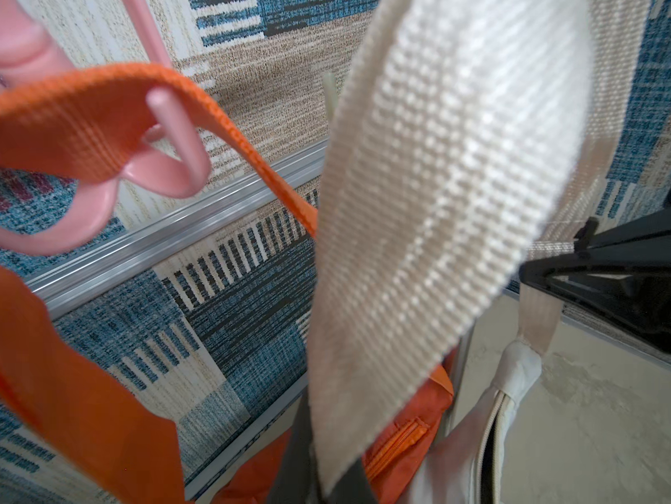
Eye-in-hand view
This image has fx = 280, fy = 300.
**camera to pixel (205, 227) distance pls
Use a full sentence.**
The distance between the lens and pixel (205, 227) is 281 millimeters.

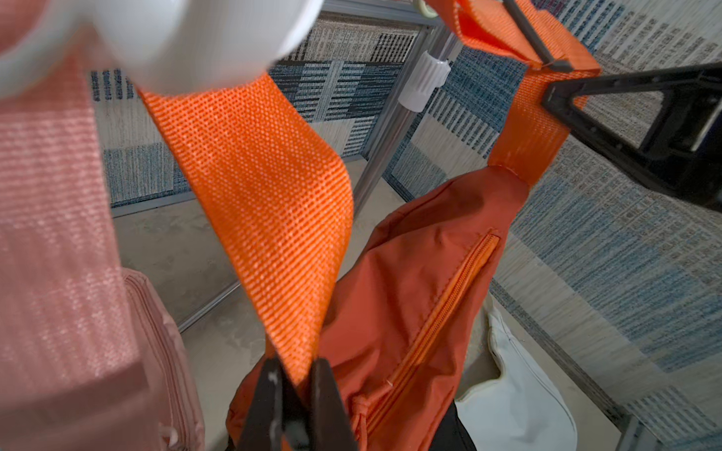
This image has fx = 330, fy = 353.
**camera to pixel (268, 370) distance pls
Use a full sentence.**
The distance between the lens and pixel (268, 370) is 87 millimeters.

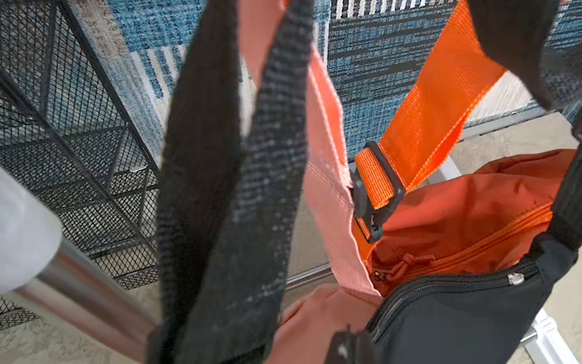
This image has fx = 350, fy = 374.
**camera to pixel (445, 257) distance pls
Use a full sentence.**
The distance between the lens and pixel (445, 257) is 334 millimeters.

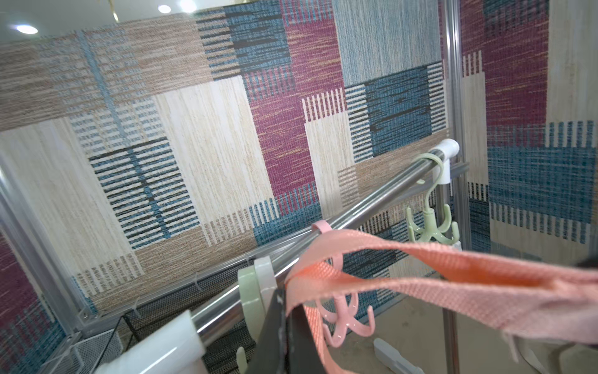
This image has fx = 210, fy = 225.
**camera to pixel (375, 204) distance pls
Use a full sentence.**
The distance between the lens and pixel (375, 204) is 229 millimeters.

